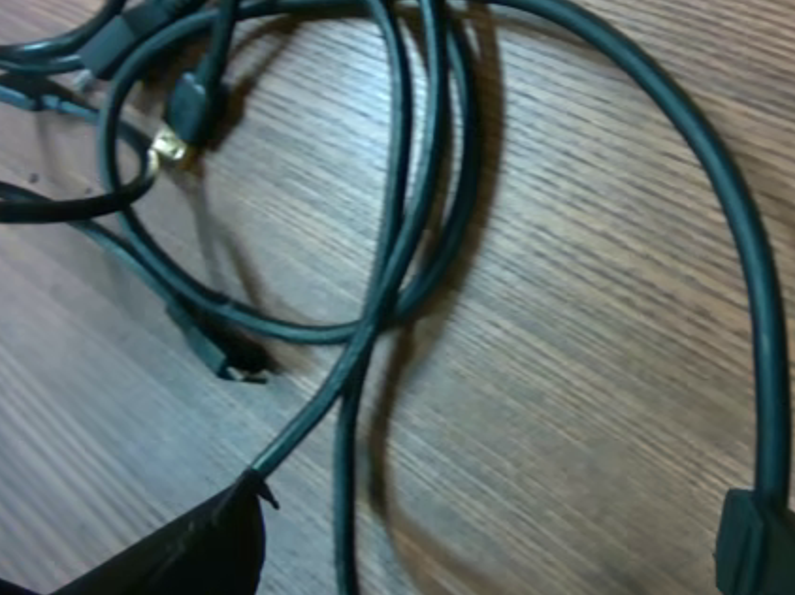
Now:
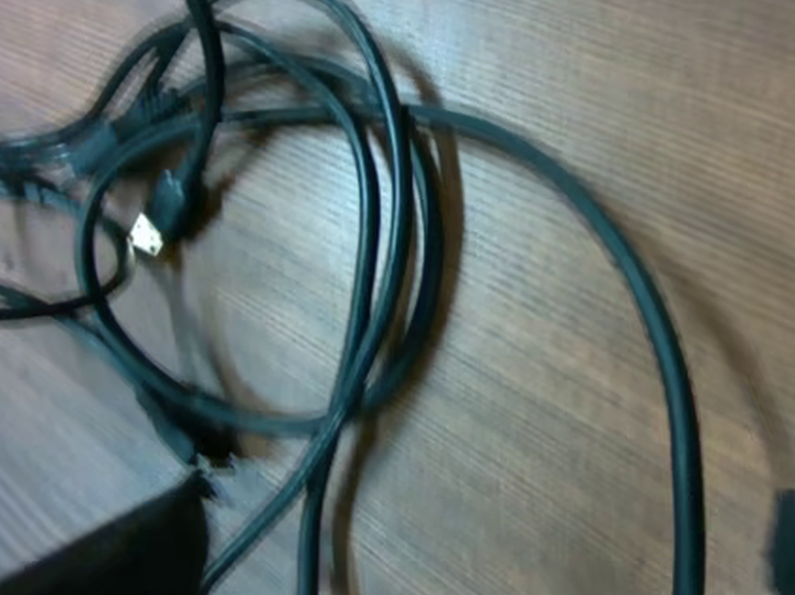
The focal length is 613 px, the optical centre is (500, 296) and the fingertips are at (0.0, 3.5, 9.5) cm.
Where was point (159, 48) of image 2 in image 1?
out of view
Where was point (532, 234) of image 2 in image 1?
[581, 116]
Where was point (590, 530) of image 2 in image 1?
[644, 436]
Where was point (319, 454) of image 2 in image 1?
[352, 362]
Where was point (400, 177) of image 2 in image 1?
[434, 59]
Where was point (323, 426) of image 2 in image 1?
[356, 333]
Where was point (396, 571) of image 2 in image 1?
[437, 482]
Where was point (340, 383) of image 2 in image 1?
[373, 288]
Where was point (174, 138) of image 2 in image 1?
[192, 31]
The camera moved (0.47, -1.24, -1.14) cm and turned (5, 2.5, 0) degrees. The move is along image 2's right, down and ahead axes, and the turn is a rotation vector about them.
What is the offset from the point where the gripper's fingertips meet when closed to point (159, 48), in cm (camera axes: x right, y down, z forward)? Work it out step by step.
Match in image 1: out of view, so can't triangulate
Depth ~ 20.8 cm
Right of the camera ~ -11.7 cm
Down from the camera ~ -8.5 cm
From the fingertips = (right, down, depth) - fingertips = (-11.7, -8.5, 20.8) - (0.0, 3.5, 9.5) = (-11.7, -12.0, 11.3) cm
Between the fingers? no
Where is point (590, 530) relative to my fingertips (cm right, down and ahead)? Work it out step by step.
Match in image 1: (644, 436)
Lens distortion: small
Without the rotation = (644, 436) rotated by (-5, -2.5, 0) degrees = (619, 492)
Shift in y = 492 - 530 = -38 px
Pixels from centre = 492 - 296 = 196 px
Depth = (focal length * move down - pixels from centre * move ahead) / shift = (613 * (-1.24) - 196 * (-1.14)) / (-38) = (-760.12 - (-223.44)) / (-38) = -536.68 / (-38) = 14.1 cm
Right of the camera = (x - centre x) * depth / focal length = (590 - 500) * 14.1 / 613 = 2.1 cm
Down from the camera = (y - centre y) * depth / focal length = (530 - 296) * 14.1 / 613 = 5.4 cm
From the fingertips = (right, down, depth) - fingertips = (2.1, 5.4, 14.1) - (0.0, 3.5, 9.5) = (2.1, 1.9, 4.6) cm
Between the fingers? no
